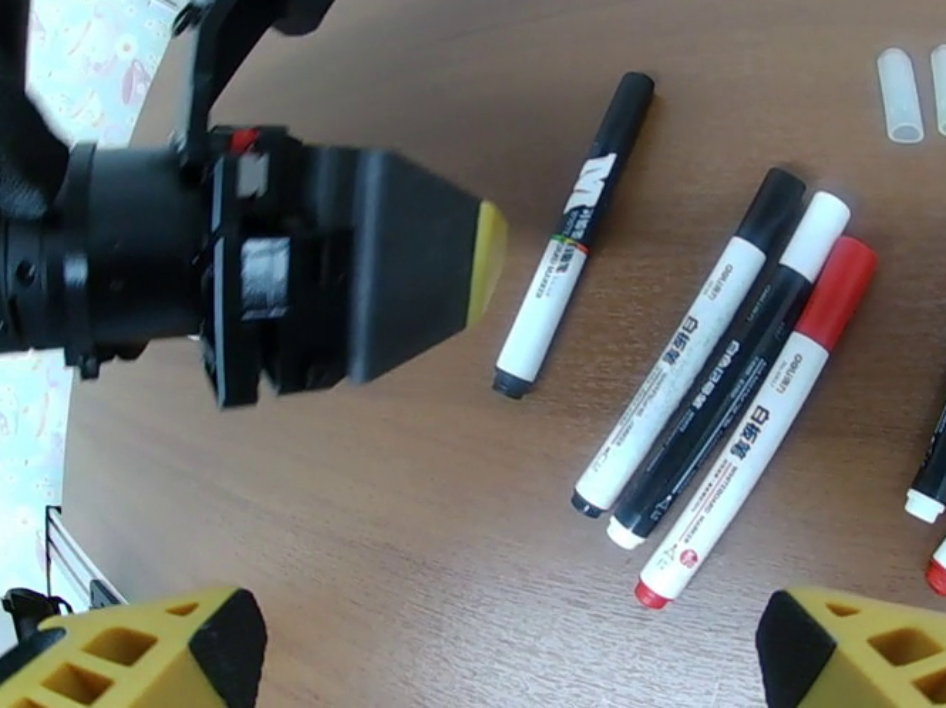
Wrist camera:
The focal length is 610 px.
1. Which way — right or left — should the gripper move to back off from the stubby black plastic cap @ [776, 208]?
Left
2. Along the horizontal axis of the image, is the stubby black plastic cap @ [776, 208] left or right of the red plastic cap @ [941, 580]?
Left
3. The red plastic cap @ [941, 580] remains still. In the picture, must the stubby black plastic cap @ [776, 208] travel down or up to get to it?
Down
